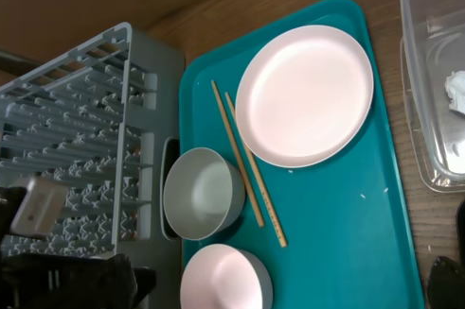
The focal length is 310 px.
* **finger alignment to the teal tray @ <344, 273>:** 71 mm right and 185 mm down
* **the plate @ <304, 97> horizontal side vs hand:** Right
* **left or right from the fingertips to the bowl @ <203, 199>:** Left
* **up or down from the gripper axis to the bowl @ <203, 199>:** Down
